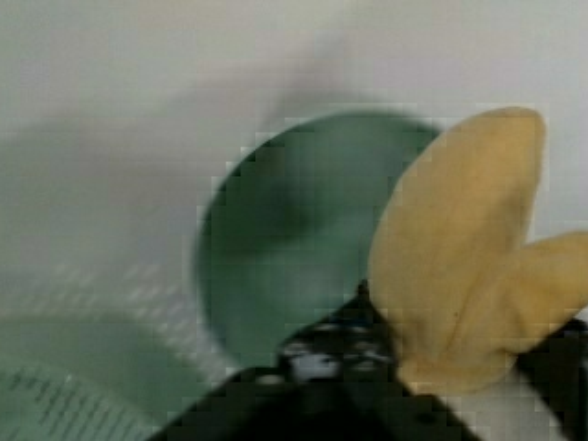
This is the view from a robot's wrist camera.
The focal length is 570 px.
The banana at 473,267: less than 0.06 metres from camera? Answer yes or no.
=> no
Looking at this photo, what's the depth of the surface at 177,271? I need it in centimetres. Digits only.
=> 28.0
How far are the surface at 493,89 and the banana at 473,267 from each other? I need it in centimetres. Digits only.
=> 16.7
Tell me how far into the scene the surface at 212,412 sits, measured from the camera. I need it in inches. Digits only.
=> 3.8
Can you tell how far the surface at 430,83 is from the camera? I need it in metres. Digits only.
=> 0.287
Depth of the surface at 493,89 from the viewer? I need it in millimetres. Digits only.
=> 282
